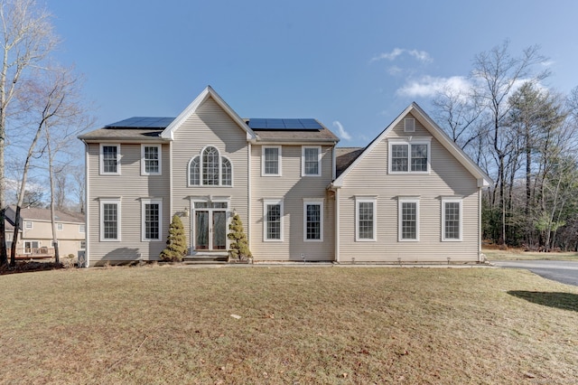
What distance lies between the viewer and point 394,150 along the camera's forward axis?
13250 millimetres

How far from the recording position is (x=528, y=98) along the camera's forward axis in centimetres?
2375

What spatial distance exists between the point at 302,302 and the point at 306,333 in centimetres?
184

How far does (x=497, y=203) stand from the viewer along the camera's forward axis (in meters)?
26.6

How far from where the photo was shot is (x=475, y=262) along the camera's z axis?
41.9 ft

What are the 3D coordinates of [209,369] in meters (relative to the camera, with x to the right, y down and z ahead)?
(-1.11, 2.48, 3.60)

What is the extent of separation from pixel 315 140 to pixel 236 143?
412cm

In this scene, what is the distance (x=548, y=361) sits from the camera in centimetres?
386

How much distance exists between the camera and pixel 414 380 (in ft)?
11.0

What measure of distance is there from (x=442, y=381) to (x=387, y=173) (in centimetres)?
1094

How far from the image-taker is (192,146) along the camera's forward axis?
13.2 metres

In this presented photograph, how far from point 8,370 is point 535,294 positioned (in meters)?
11.8

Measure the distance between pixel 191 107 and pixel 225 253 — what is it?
762cm

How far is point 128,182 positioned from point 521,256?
24.8 m

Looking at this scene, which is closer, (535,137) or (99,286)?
(99,286)

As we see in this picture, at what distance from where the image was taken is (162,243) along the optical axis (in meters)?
13.0

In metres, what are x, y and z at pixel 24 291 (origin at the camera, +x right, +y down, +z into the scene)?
(-8.21, 3.07, 7.98)

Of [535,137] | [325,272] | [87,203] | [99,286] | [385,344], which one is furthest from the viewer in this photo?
[535,137]

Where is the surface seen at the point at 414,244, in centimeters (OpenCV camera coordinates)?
(634, 263, 1302)

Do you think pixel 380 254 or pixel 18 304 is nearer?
pixel 18 304

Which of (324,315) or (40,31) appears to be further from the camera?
(40,31)

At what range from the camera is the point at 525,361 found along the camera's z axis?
3.87 meters

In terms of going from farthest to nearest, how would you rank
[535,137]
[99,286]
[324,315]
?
[535,137], [99,286], [324,315]
